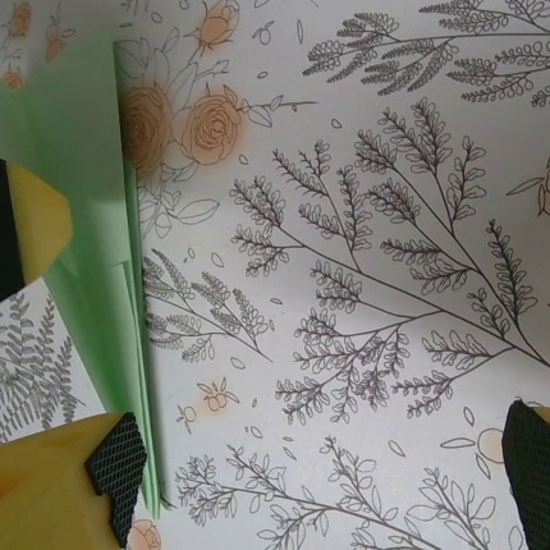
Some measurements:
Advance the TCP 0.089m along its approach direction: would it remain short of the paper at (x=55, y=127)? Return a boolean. True
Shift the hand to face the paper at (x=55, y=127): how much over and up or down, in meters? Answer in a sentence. Move the gripper 0.122m left and 0.023m up.
